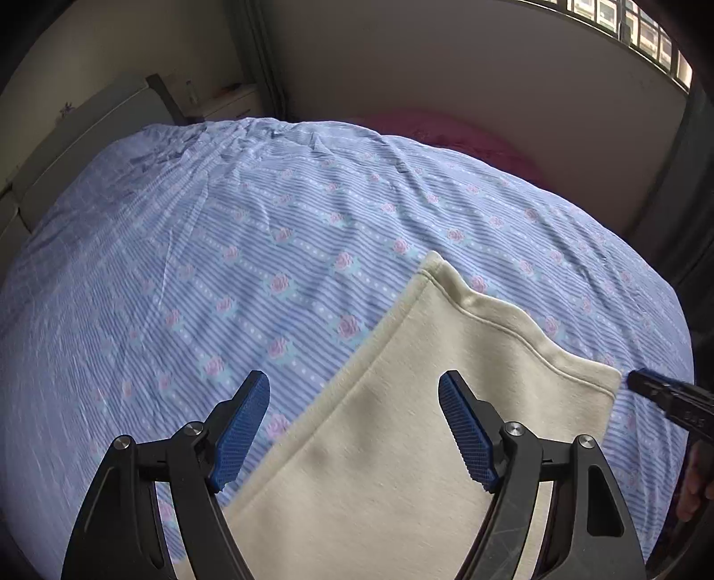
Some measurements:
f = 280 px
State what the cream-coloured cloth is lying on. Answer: The cream-coloured cloth is lying on the bed's blue striped, floral cover.
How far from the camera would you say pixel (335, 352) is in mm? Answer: 226 mm
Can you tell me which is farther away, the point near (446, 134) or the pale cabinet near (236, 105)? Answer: The pale cabinet
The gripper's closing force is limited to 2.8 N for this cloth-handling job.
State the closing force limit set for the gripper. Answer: The closing force limit is 2.8 N.
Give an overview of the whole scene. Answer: The view is of a bedroom, with a bed covered in blue striped fabric printed with pink roses and a cream cloth spread on top. Two dark jaws with blue pads reach in from the bottom, and part of another dark tool with a hand near it is at the right edge. Behind the bed are a grey headboard, a pale bedside cabinet, a rounded pink object, dark curtains and a barred window.
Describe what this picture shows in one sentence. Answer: A gripper with two blue-padded jaws is held over a bed with a blue striped, rose-patterned cover and a cream-coloured cloth lying on it.
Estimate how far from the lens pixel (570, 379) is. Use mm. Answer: 184 mm
